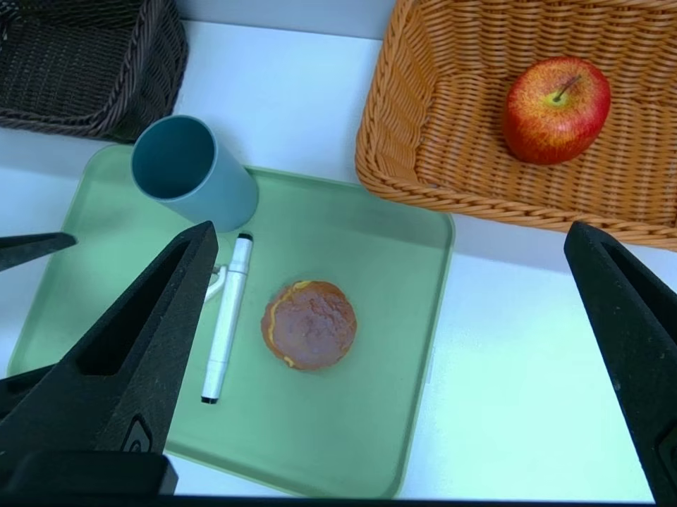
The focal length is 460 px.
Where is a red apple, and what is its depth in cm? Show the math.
Location: (558, 99)
Endpoints: (547, 164), (566, 57)
Span in the image = sqrt((566 - 547)^2 + (164 - 57)^2) = 109 px
True span: about 8.1 cm
Distance from the camera = focal length * true span / span in the image = 460 * 8.1 / 109 = 34.2 cm
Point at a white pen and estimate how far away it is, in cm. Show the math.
Location: (231, 296)
Endpoints: (209, 403), (245, 233)
Span in the image = sqrt((245 - 209)^2 + (403 - 233)^2) = 174 px
True span: about 15.4 cm
Distance from the camera = focal length * true span / span in the image = 460 * 15.4 / 174 = 40.7 cm
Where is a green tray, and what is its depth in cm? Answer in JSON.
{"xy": [307, 432], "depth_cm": 38.6}
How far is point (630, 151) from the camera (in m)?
0.393
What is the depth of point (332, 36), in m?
0.488
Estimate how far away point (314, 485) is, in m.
0.374
